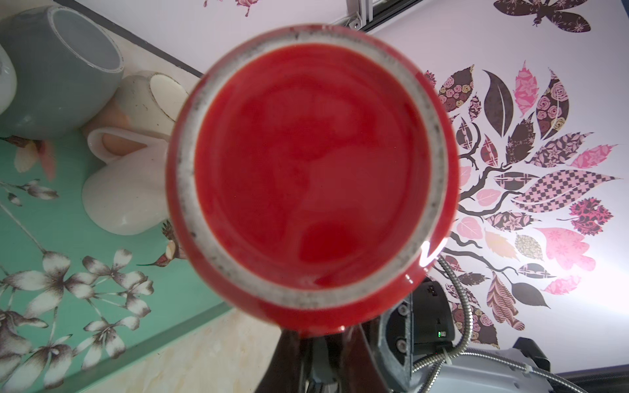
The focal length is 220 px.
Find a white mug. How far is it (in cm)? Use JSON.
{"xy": [125, 206], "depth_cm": 22.9}
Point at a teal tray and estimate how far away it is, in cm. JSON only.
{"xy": [90, 310], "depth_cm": 21.2}
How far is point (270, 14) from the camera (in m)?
0.51
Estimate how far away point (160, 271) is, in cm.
28.5
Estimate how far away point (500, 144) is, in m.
0.57
